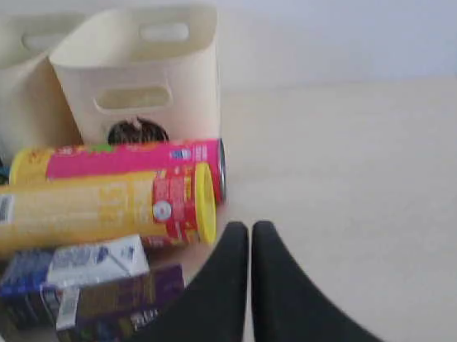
To face the purple carton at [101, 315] head-on, the arm should shift in its camera frame down.
Looking through the camera, the purple carton is about 28.5 cm away.
The lateral offset of the purple carton from the gripper fingertips is 10.4 cm to the left.
